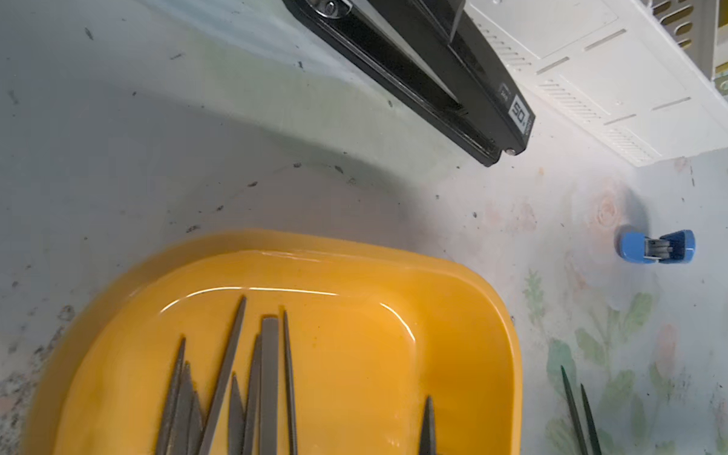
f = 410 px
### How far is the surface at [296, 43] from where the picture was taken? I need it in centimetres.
20.4 centimetres

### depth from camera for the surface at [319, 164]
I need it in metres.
0.207 metres

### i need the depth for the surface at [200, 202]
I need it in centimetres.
18.3 centimetres

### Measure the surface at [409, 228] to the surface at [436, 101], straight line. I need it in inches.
2.7 inches

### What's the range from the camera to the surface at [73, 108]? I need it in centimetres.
16.7 centimetres

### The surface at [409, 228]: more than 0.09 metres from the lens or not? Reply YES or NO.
YES

